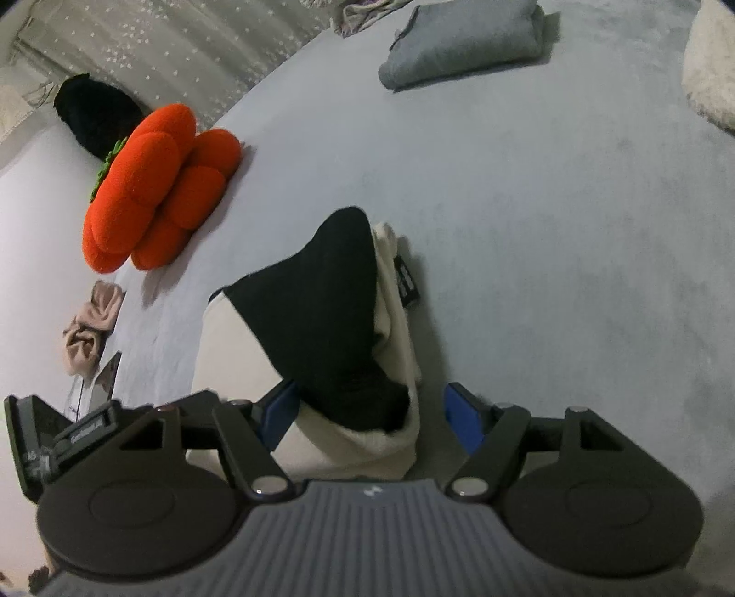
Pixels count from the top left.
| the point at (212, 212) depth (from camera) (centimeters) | 57.8 |
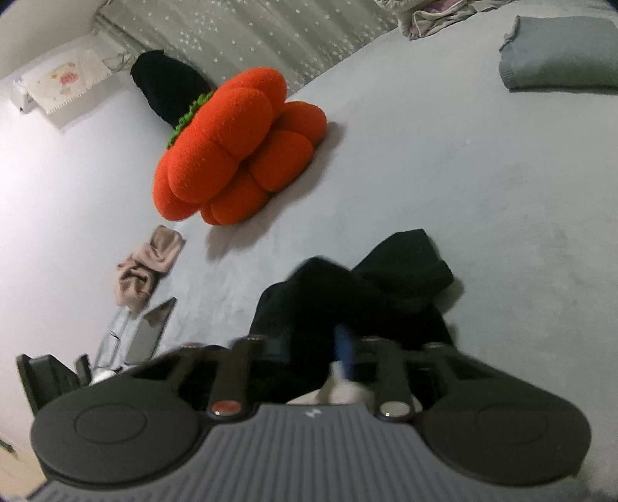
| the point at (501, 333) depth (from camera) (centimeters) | 14.6 |
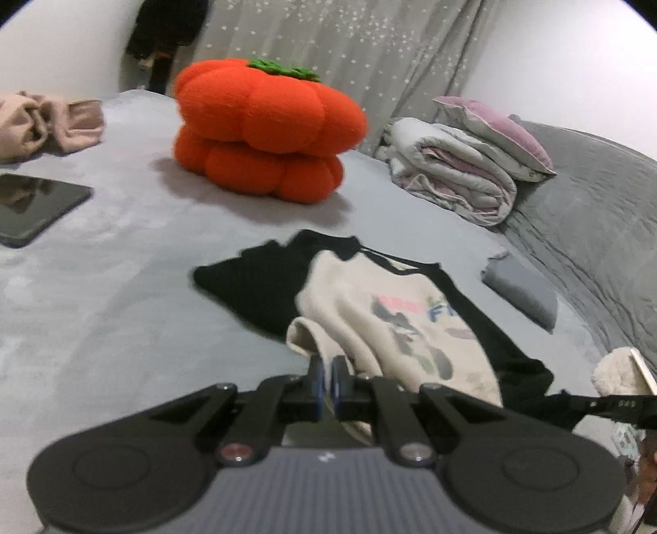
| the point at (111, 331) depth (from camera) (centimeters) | 19.6 |
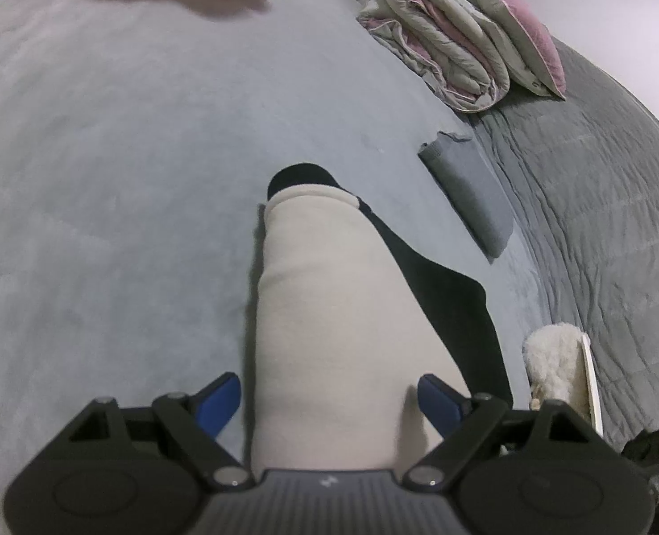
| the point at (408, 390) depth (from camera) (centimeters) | 13.9 |
